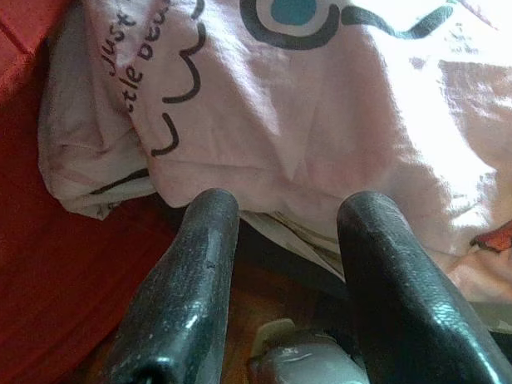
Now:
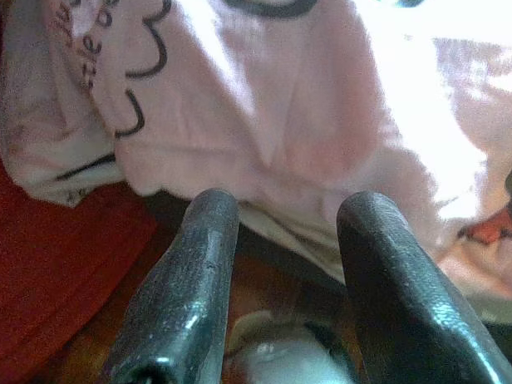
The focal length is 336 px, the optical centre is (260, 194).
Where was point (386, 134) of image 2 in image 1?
[401, 150]
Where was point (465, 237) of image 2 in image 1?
[477, 245]
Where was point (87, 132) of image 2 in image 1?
[122, 150]
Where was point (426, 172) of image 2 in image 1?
[439, 184]
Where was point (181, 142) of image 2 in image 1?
[211, 159]
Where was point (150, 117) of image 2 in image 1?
[183, 137]
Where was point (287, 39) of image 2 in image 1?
[308, 67]
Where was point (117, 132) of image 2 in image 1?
[153, 151]
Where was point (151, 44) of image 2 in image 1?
[187, 73]
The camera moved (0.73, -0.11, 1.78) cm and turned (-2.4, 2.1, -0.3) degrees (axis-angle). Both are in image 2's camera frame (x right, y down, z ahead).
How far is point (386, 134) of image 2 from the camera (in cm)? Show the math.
Match in image 1: (401, 150)
Lens distortion: small
With the camera's turn undone = (401, 150) rotated by (2.4, -2.1, 0.3) degrees = (388, 137)
Parallax in y = 137 - 134 = 3 px, too small to triangulate
Depth ≈ 16.4 cm
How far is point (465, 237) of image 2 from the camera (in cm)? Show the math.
Match in image 1: (477, 245)
Lens distortion: small
With the camera's turn undone = (477, 245) rotated by (2.4, -2.1, 0.3) degrees = (459, 231)
Parallax in x = 459 - 465 = -6 px, too small to triangulate
Depth ≈ 18.3 cm
